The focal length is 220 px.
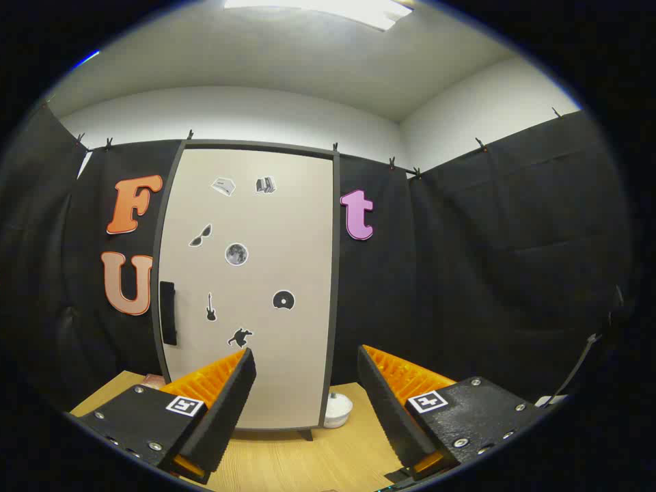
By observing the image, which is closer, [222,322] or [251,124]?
[222,322]

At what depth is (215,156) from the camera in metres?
0.43

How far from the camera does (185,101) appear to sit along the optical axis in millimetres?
1184

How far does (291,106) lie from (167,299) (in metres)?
1.99

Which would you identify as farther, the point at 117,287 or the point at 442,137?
the point at 442,137

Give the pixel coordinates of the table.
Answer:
(288,464)

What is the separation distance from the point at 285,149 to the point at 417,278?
102.7 centimetres

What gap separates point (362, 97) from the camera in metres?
1.78

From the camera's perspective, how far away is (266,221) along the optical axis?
45.1 centimetres

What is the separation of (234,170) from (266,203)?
12.3cm

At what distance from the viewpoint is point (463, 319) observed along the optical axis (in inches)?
33.65

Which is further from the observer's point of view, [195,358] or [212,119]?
[212,119]

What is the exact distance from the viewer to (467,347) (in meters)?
0.78

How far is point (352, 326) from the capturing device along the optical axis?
1.01 meters

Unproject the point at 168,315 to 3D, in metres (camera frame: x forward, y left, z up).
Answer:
(0.328, 0.311, -0.157)

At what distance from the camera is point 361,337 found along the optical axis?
1024 mm

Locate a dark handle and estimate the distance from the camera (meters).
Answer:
(167,312), 0.329 meters

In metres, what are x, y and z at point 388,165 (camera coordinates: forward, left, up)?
(1.294, -0.402, 0.589)

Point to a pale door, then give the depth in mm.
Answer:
(249, 286), 421 mm

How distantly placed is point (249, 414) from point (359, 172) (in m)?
1.33
